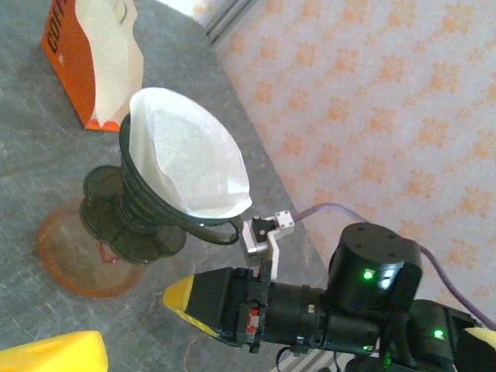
the coffee filter at pixel 184,158 forward separation from the fingertips along the tool axis - 0.188 meters
the coffee filter at pixel 184,158 side relative to gripper (left/right) - left
the dripper at pixel 145,211 z distance from camera - 0.245 meters
the dripper at pixel 145,211 L/R of the gripper - left
